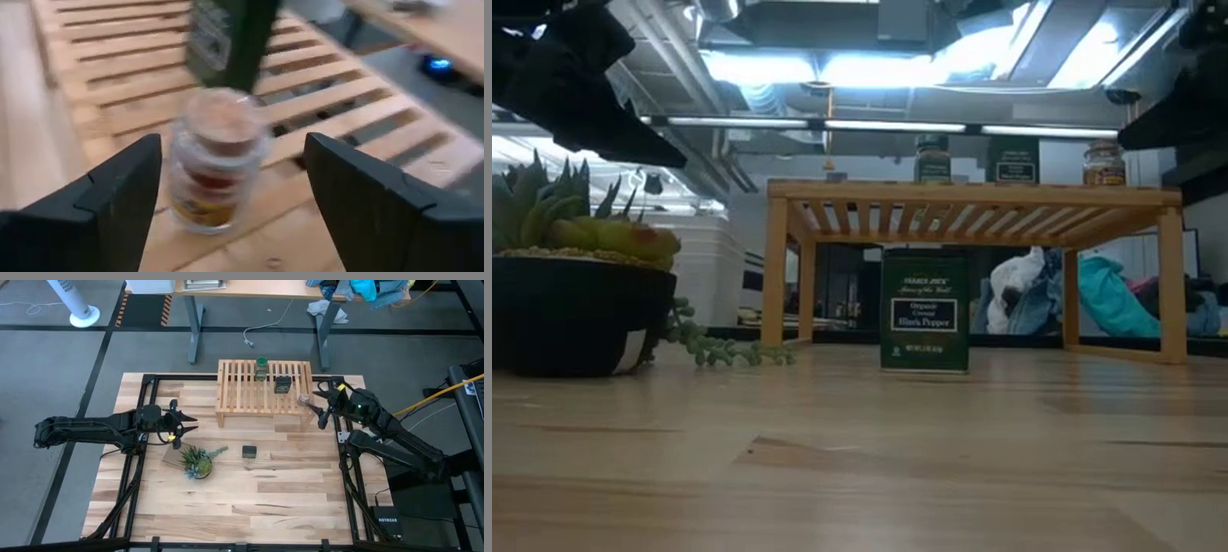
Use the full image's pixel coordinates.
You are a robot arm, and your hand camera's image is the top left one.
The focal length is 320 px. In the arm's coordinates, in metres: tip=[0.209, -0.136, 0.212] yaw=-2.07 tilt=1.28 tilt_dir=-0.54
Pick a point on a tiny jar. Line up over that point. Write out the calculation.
Tiny jar: pixel (215, 168)
Going straight down, the gripper lands at: (228, 175)
Error right in the picture ≈ -0.005 m
Error up in the picture ≈ 0.001 m
Picture right, in the arm's axes = (cos(yaw), sin(yaw)) = (cos(-2.07), sin(-2.07)) = (-0.479, -0.878)
Picture up, in the arm's axes = (-sin(yaw), cos(yaw)) = (0.878, -0.479)
Move = error right * picture right + error up * picture up = -0.005 * (-0.479, -0.878) + 0.001 * (0.878, -0.479) = (0.003, 0.004) m
Goal = tip + move = (0.209, -0.136) + (0.003, 0.004) = (0.212, -0.132) m
Distance to move = sqrt(0.003^2 + 0.004^2) = 0.005 m
Lined up before moving (within 0.02 m)? 0.005 < 0.02, so yes
